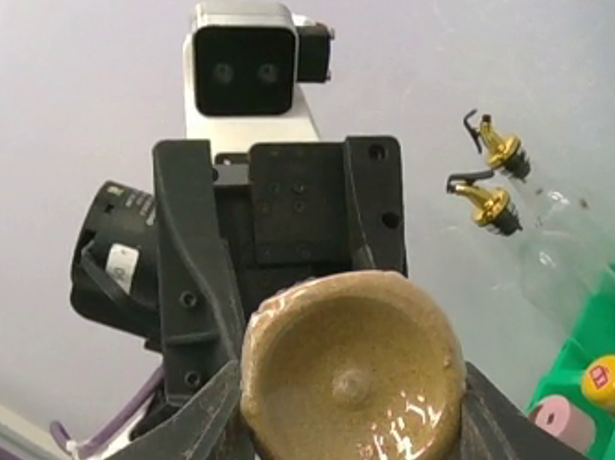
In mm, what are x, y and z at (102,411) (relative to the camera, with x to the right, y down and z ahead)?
(-225, 200, 801)

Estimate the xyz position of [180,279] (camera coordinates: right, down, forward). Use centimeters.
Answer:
(-4.5, 1.8, 26.4)

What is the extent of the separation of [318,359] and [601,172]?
2.266 feet

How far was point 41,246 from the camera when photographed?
0.741 metres

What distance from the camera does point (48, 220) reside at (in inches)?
28.86

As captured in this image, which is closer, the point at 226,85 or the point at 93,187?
the point at 226,85

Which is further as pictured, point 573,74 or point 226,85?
point 573,74

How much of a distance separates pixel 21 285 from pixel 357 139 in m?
0.562

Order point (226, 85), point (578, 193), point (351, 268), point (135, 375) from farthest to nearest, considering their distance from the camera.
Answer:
point (135, 375) → point (578, 193) → point (226, 85) → point (351, 268)

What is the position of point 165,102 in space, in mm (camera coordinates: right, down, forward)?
(-132, -118, 702)

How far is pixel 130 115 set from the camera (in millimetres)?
705

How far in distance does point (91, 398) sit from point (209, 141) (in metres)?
0.587

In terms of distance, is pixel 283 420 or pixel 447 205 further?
pixel 447 205

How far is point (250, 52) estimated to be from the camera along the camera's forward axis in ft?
0.986

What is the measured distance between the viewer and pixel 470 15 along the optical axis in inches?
26.96

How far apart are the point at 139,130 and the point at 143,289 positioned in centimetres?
38.2

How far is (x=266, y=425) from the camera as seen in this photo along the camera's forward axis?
11.4 cm

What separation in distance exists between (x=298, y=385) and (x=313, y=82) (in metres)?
0.219

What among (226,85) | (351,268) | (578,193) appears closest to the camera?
(351,268)

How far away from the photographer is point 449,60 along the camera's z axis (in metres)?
0.697

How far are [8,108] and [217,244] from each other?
0.521 m

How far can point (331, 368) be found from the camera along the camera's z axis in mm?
117

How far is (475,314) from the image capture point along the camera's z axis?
0.777m
